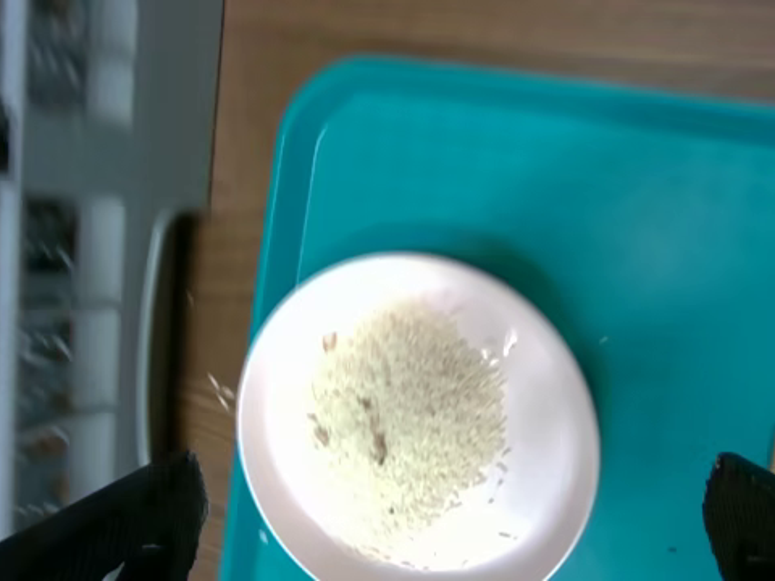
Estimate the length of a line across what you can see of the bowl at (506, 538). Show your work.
Real size ≈ 19.1 cm
Edge pixels: (238, 417), (594, 417)
Size in the image = 594 − 238 = 356 px
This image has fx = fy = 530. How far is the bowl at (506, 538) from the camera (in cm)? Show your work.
Distance from the camera = focal length × real size ÷ size in the image = 530 × 19.1 ÷ 356 = 28.4 cm
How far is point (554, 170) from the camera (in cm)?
25.3
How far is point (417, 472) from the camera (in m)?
0.28
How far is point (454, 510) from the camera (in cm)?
27.6
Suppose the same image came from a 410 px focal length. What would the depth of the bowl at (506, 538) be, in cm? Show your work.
Distance from the camera = focal length × real size ÷ size in the image = 410 × 19.1 ÷ 356 = 22.0 cm
